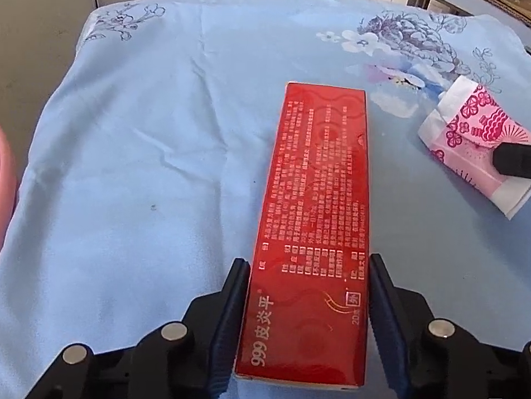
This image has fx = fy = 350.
Question: From this photo, how wide is the long red box?
Answer: roughly 1.5 inches

Question: Which is nearest the camera out of the pale blue floral cloth and the long red box?
Answer: The long red box is the nearer one.

